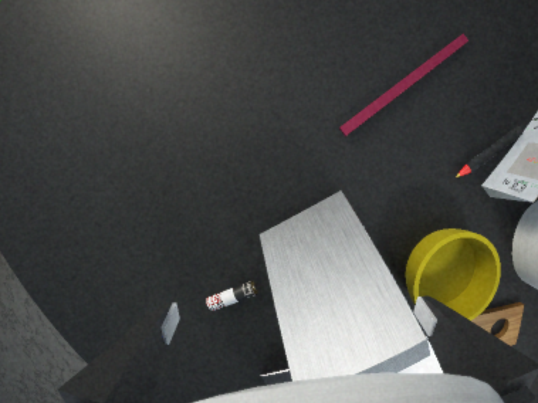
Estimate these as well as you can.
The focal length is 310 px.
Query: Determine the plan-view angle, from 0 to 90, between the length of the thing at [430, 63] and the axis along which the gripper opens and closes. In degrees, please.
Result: 37
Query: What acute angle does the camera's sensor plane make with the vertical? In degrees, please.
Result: 80
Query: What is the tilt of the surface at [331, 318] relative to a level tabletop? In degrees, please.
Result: 53
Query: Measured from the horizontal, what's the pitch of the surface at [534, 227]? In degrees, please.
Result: 89
